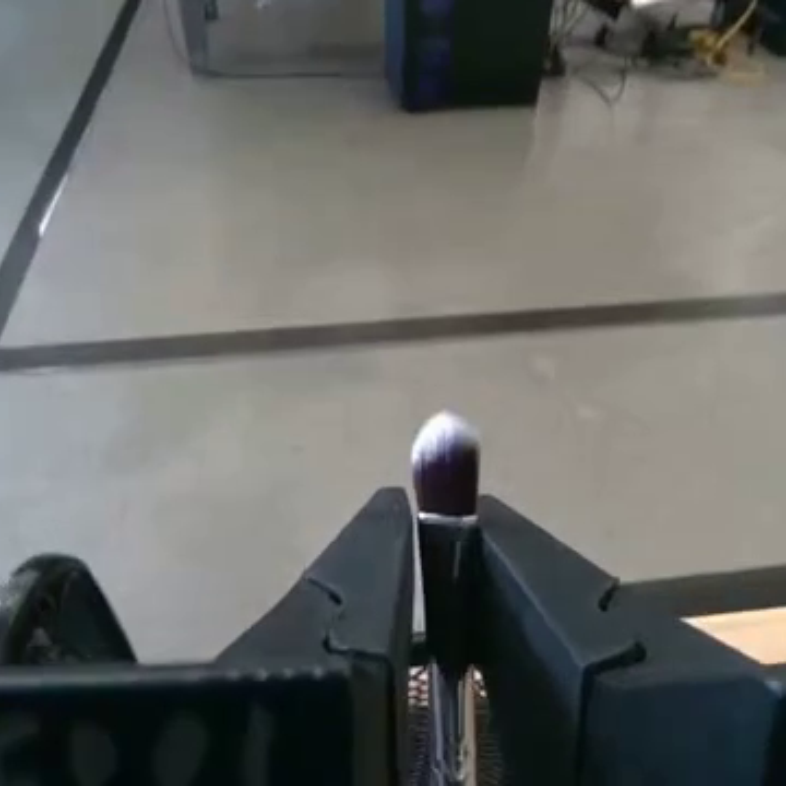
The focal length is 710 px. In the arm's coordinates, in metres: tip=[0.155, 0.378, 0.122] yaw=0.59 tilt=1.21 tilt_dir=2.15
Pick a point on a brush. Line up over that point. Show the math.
Brush: at (446, 472)
Spot straight below the gripper: (447, 522)
Offset right in the image ≈ -0.003 m
Offset up in the image ≈ -0.006 m, after correcting for the viewing angle (in raw pixels, the point is above the landing spot)
Image right, in the arm's axes = (cos(yaw), sin(yaw)) = (cos(0.59), sin(0.59)) = (0.831, 0.556)
Image up, in the arm's axes = (-sin(yaw), cos(yaw)) = (-0.556, 0.831)
Move = offset right * image right + offset up * image up = -0.003 * (0.831, 0.556) + (-0.006) * (-0.556, 0.831) = (0.001, -0.007) m
Goal = tip + move = (0.155, 0.378) + (0.001, -0.007) = (0.156, 0.371) m
Length of the move = sqrt(0.001^2 + (-0.007)^2) = 0.007 m
Lined up to begin with (within 0.02 m)? 0.007 < 0.02, so yes
